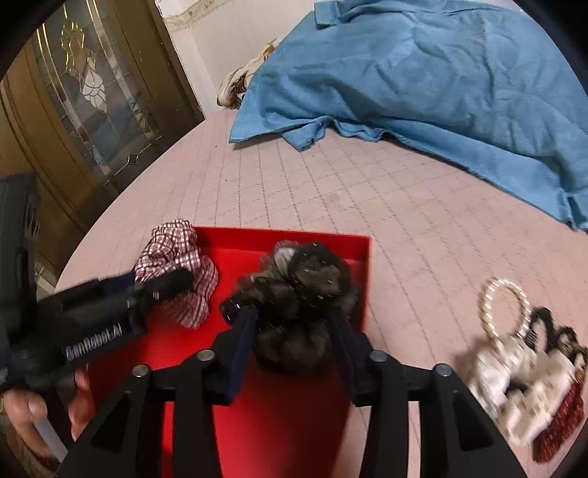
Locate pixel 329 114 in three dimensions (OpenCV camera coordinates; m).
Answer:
(0.073, -0.255, 0.353)

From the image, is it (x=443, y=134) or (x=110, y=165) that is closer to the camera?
(x=443, y=134)

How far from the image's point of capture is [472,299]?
14.7 centimetres

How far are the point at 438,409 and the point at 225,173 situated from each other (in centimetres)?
38.6

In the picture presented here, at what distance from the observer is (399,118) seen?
0.299 meters

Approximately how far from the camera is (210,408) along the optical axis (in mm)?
55

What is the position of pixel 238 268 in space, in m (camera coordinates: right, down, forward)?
(-0.051, 0.014, 0.216)

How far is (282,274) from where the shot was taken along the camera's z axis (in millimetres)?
137

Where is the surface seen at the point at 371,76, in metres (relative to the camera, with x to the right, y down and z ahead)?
(0.131, -0.285, 0.262)

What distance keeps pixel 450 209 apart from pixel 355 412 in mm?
231

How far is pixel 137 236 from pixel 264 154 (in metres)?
0.251

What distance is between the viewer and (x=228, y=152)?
0.399 meters

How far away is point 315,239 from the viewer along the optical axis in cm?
18.9

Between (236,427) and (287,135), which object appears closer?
(236,427)

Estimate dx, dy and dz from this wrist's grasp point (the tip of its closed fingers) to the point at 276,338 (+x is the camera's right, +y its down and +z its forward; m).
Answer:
(-0.009, 0.015, 0.002)

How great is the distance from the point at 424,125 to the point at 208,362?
40.8 centimetres

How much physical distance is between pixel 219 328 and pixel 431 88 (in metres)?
0.420

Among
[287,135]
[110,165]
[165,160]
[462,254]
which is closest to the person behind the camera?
[462,254]

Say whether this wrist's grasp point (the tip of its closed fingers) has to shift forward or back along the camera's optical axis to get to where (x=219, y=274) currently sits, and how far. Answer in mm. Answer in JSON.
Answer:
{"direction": "forward", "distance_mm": 87}

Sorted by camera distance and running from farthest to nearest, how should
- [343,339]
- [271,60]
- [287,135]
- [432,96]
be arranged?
[271,60] → [287,135] → [432,96] → [343,339]

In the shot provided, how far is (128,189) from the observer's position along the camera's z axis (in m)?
0.464

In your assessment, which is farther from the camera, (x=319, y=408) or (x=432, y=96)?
(x=432, y=96)

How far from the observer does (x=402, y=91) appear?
0.820ft

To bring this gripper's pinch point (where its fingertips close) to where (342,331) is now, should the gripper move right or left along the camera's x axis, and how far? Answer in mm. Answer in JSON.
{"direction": "right", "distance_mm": 22}

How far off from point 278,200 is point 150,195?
296 millimetres

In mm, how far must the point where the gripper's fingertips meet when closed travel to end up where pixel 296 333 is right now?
12

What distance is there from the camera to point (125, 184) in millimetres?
730
